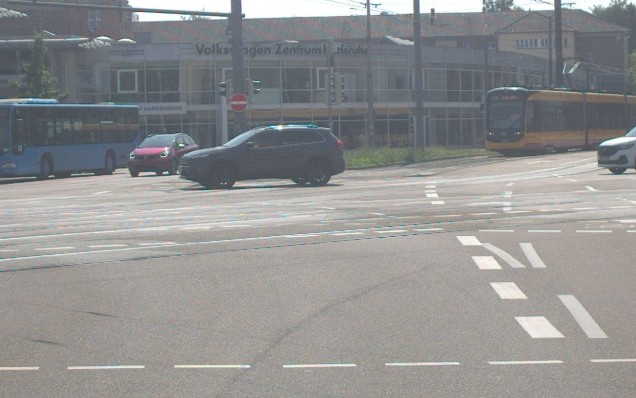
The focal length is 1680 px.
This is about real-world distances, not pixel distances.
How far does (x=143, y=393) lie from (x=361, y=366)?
1.80 meters

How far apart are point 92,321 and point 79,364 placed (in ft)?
8.41

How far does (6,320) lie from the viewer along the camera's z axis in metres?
13.8

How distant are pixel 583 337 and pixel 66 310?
4613mm

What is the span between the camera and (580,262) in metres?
19.3

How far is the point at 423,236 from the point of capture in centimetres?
2312

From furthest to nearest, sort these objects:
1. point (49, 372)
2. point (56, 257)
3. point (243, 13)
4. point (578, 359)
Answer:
point (243, 13), point (56, 257), point (578, 359), point (49, 372)

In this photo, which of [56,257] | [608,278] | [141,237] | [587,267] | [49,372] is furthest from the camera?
[141,237]

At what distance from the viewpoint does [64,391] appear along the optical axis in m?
10.1

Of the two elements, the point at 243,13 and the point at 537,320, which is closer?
the point at 537,320

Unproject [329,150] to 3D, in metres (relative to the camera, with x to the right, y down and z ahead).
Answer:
(0.31, -1.33, 46.34)

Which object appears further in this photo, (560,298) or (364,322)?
(560,298)

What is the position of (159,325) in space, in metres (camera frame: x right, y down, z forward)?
(-1.27, 1.01, 13.54)

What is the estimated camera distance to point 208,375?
10791 mm

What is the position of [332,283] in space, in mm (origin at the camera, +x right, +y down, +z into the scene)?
(153, 855, 17192)

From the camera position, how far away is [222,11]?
5576 cm

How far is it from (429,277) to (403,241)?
4.33 meters

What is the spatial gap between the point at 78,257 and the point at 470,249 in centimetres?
480

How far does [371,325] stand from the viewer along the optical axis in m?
13.8

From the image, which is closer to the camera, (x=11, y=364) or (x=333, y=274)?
(x=11, y=364)

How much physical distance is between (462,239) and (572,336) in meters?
9.37

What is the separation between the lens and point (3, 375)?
10.8 metres

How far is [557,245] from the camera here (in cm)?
2117
